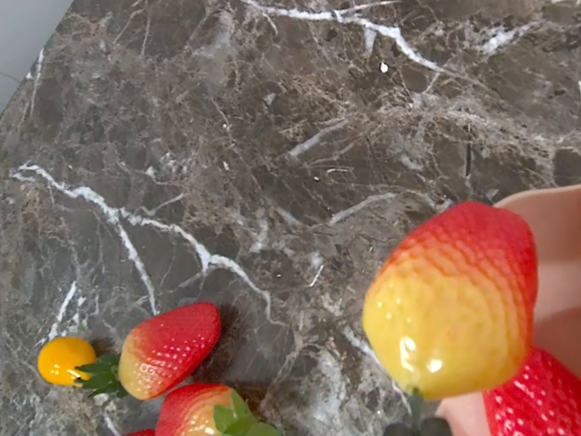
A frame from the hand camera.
Of the red-and-yellow strawberry near [451, 301] and pixel [8, 182], the one sitting further away is pixel [8, 182].
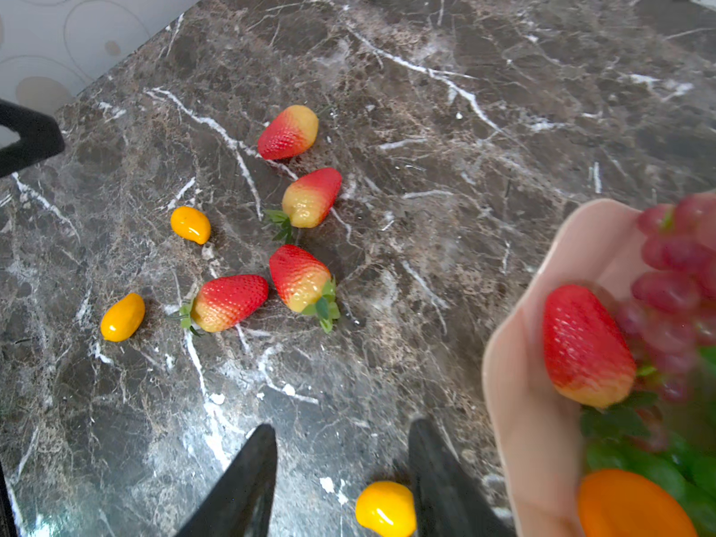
Of pixel [451, 52] and the pink fruit bowl near [526, 372], the one sitting further away is pixel [451, 52].
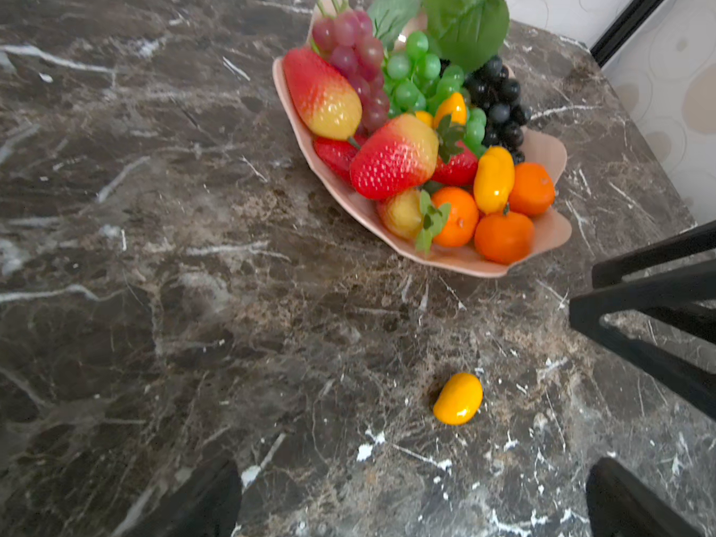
Of pixel [131, 140] and the fake fruits near [392, 155], the one sitting further away is pixel [131, 140].
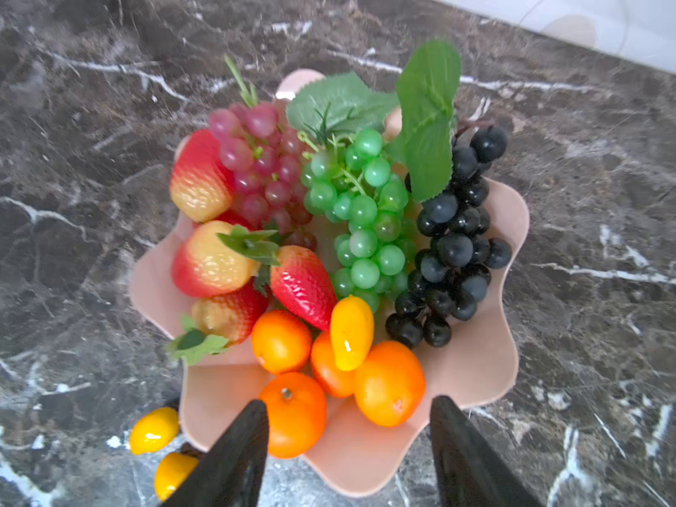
Of the pink fruit bowl near [361, 457] and pixel [114, 340], the one sitting further away is pixel [114, 340].
